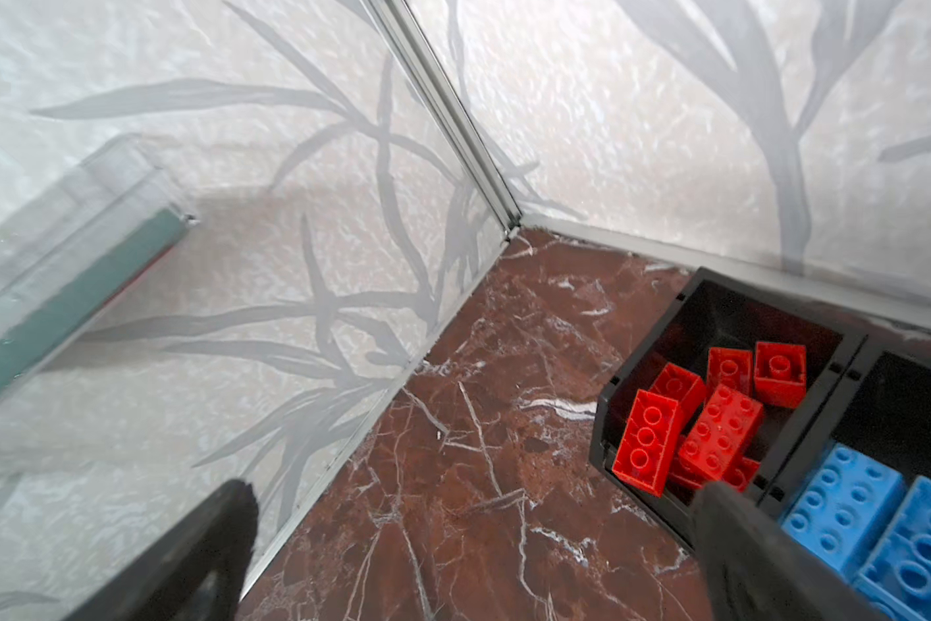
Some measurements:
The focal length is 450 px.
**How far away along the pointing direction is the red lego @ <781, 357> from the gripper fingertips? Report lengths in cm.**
Roughly 22 cm.

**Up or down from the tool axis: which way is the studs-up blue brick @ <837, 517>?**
The gripper should go down.

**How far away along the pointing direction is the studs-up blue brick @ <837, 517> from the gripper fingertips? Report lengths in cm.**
Roughly 10 cm.

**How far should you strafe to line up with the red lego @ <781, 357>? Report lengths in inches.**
Approximately 10 in right.

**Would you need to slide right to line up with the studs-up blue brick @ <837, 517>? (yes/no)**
Yes.

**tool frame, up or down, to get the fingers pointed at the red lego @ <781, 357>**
You'd move down.

